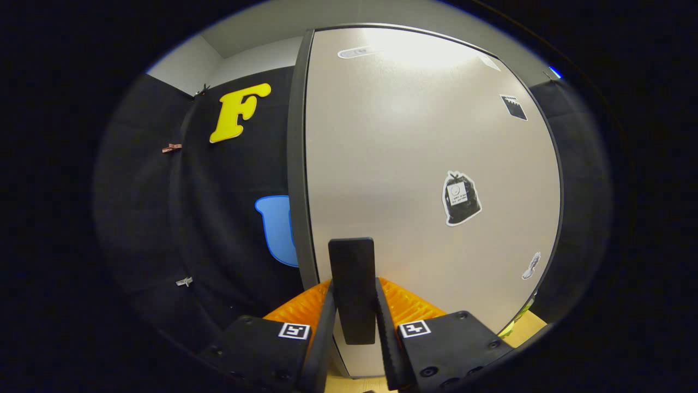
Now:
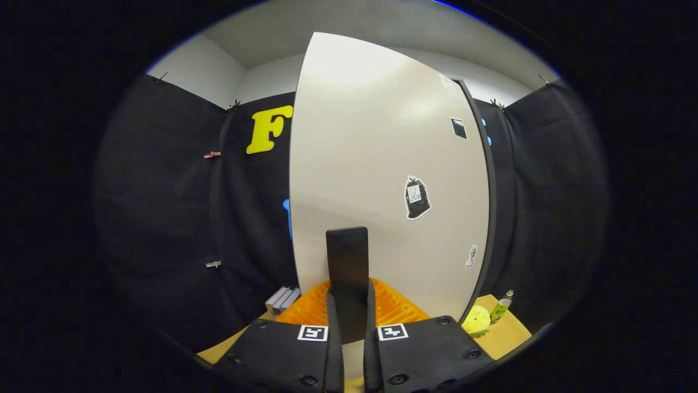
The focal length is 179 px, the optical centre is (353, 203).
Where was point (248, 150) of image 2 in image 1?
[212, 139]
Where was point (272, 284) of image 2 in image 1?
[253, 301]
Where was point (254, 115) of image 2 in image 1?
[222, 98]
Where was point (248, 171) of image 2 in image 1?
[211, 165]
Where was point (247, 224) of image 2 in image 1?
[214, 231]
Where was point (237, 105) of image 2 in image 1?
[206, 89]
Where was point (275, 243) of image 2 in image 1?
[250, 254]
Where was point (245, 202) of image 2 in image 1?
[209, 203]
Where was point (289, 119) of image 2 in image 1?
[265, 98]
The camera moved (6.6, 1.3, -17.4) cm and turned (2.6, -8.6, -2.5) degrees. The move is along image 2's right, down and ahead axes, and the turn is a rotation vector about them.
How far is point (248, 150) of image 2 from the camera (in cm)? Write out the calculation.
In image 1: (212, 139)
Lens distortion: too large to triangulate
Estimated depth: about 83.2 cm
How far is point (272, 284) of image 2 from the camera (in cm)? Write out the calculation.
In image 1: (253, 301)
Lens distortion: too large to triangulate
Estimated depth: about 81.8 cm
